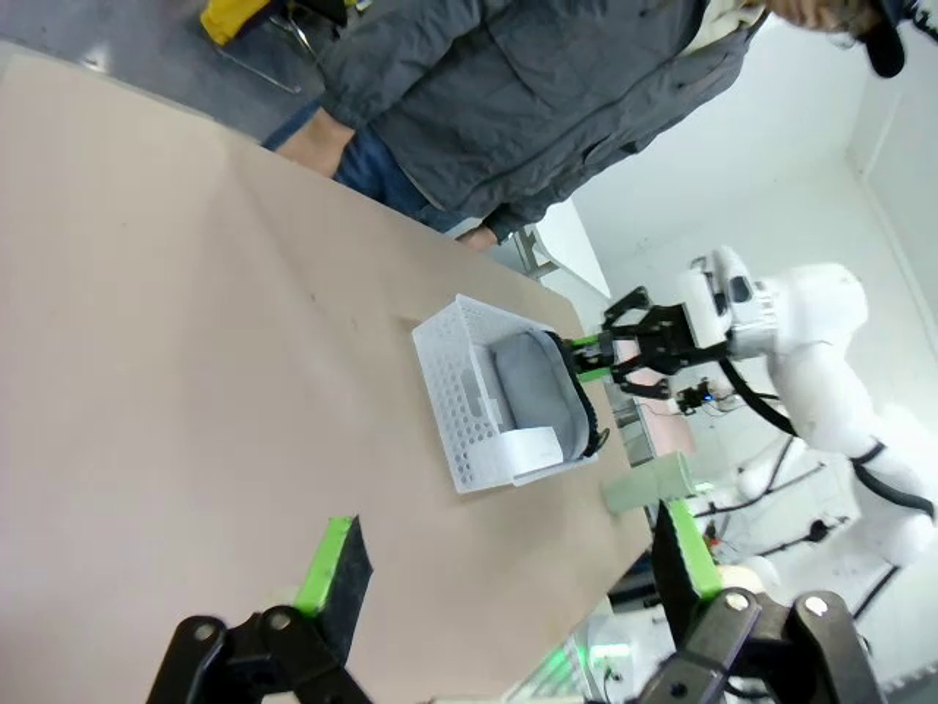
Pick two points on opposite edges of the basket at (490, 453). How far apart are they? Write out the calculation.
Physical span ≈ 21.5 cm
Edges: (469, 298), (528, 482)
Span in pixels = sqrt((528 - 469)^2 + (482 - 298)^2) = 193 px
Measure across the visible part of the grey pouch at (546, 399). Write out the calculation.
Physical span ≈ 18.8 cm
Edges: (514, 334), (575, 458)
Span in pixels = sqrt((575 - 514)^2 + (458 - 334)^2) = 138 px
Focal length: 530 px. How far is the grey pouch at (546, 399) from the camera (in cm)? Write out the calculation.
Distance = focal length * physical span / span in pixels = 530 * 18.8 / 138 = 72.2 cm
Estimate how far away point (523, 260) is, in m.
1.559
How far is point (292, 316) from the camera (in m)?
0.451
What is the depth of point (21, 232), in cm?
24.8
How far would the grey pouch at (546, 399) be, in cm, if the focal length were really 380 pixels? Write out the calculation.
Distance = focal length * physical span / span in pixels = 380 * 18.8 / 138 = 51.8 cm
